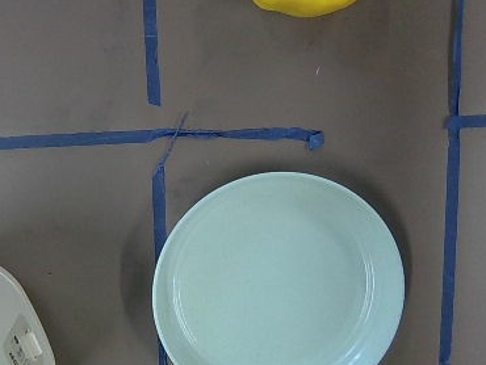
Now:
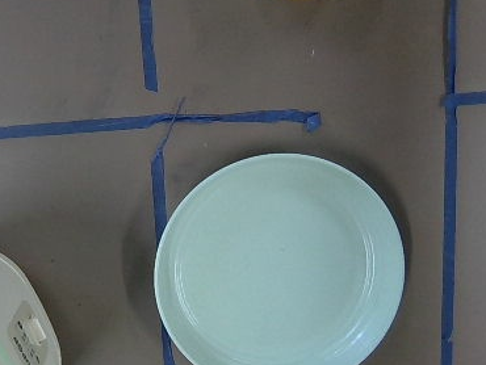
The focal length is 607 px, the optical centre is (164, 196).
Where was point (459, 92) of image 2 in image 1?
[462, 115]
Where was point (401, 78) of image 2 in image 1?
[405, 99]
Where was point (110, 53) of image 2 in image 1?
[114, 66]
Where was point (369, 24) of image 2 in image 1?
[375, 44]
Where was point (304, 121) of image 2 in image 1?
[306, 139]
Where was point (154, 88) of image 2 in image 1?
[157, 102]
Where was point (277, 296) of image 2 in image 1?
[276, 314]
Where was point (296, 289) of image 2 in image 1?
[294, 308]
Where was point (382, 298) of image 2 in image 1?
[381, 319]
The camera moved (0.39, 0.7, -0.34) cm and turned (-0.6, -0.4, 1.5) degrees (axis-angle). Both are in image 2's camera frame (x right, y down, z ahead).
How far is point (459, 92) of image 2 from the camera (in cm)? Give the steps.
Match in image 1: (462, 115)
Lens distortion: small
Corrected for the turn = (462, 115) rotated by (0.6, 0.4, -1.5) degrees = (465, 100)
Shift in y = 100 - 92 = 8 px, too small to triangulate
Estimated depth ≈ 48.5 cm
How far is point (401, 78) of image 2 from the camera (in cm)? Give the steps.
Match in image 1: (405, 99)
Lens distortion: small
Corrected for the turn = (405, 99) rotated by (0.6, 0.4, -1.5) degrees = (408, 86)
Shift in y = 86 - 78 = 8 px, too small to triangulate
Estimated depth ≈ 48.3 cm
